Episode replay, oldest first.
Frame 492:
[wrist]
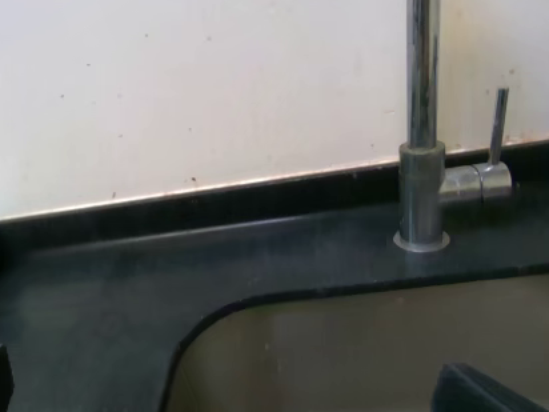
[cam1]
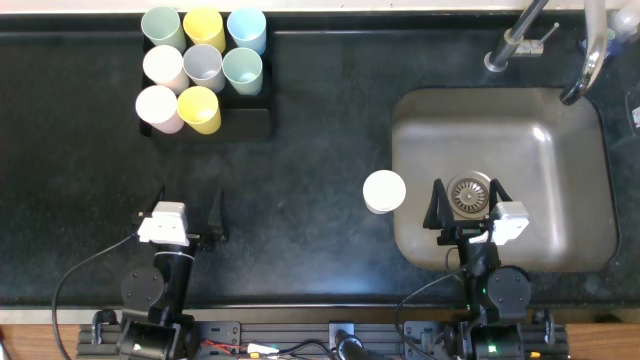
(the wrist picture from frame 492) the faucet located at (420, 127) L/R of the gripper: right
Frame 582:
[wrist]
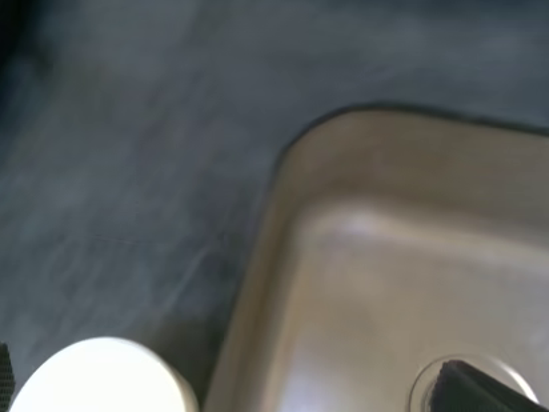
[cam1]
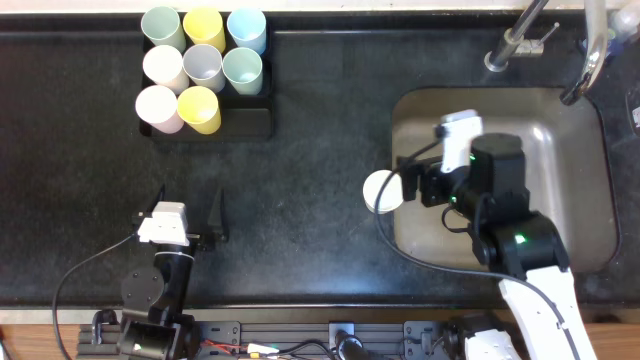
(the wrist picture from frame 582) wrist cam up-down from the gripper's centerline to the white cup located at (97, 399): down: 3.2 inches
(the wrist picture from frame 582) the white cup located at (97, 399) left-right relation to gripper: left
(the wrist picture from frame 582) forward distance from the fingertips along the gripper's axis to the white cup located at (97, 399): 2.4 inches
